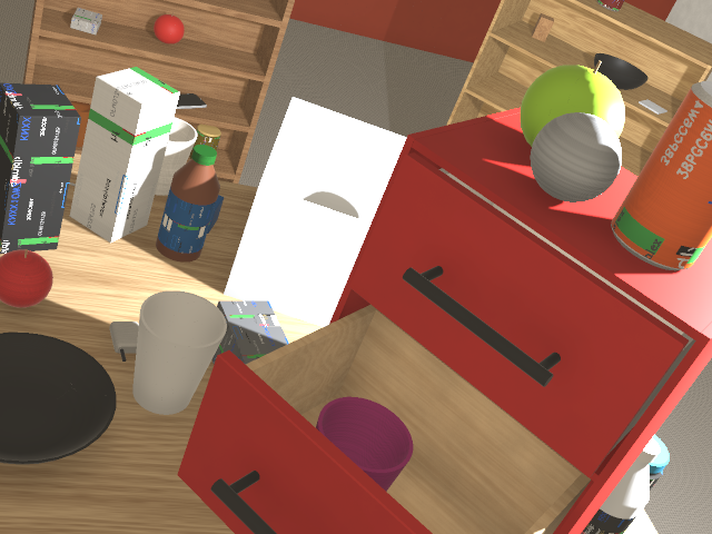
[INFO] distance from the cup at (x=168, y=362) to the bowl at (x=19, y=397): 0.157m.
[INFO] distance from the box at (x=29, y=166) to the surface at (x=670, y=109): 2.177m.
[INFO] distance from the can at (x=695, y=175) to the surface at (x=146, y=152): 0.726m.
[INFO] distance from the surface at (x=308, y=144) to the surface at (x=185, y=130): 0.188m.
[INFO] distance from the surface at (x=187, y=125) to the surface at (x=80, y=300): 0.358m.
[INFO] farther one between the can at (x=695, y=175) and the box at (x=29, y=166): The box.
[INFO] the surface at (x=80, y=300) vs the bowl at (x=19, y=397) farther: The surface at (x=80, y=300).
